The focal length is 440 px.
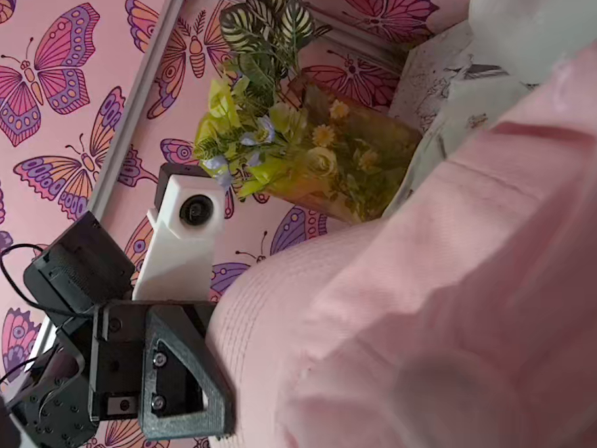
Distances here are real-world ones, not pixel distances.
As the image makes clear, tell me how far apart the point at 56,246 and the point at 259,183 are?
1.106 feet

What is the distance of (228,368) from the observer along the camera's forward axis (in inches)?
8.39

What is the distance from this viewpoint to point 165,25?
68.9 centimetres

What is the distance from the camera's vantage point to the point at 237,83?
0.69 meters

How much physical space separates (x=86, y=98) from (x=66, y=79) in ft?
0.16

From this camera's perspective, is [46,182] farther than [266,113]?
Yes

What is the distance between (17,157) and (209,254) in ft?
1.89

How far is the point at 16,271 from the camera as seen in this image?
0.67m

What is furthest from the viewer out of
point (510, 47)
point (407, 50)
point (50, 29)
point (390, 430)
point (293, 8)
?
point (407, 50)

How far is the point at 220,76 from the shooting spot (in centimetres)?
74.8

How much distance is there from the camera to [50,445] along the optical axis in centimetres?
32.2

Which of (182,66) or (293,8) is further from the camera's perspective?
(182,66)

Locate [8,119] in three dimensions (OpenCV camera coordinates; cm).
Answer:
(-49.0, -16.4, 64.6)

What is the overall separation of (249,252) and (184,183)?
0.54m

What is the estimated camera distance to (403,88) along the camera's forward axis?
0.72m

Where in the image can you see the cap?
(508, 329)

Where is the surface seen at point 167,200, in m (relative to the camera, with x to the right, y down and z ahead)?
(-0.077, -0.013, 0.251)

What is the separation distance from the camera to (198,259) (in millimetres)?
274
